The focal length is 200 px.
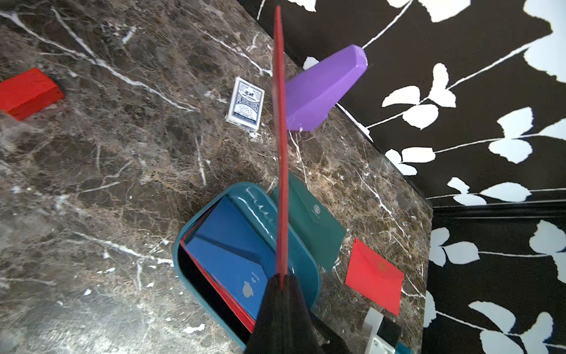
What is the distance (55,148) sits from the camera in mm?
267

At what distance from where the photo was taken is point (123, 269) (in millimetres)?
279

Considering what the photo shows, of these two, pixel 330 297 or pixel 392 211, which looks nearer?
pixel 330 297

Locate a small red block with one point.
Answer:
(27, 93)

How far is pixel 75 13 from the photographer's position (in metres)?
0.307

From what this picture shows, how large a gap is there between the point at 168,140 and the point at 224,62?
0.200 metres

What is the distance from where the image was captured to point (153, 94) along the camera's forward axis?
0.341m

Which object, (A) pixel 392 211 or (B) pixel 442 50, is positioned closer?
(B) pixel 442 50

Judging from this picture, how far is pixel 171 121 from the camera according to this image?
347 mm

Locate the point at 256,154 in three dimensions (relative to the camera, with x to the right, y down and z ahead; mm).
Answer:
(-46, -34, 420)

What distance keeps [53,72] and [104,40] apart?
0.087 meters

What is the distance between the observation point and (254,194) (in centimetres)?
34.2

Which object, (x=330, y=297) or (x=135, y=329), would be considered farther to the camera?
(x=330, y=297)

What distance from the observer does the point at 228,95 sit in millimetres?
413

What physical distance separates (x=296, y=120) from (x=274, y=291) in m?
0.388

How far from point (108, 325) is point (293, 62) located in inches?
23.35

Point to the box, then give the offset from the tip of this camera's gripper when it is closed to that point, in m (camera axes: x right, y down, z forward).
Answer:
[177, 247], offset (-0.124, 0.037, 0.151)

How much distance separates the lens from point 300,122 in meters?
0.448

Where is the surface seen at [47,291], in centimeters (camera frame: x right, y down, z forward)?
(-27.9, 13.7, 24.0)
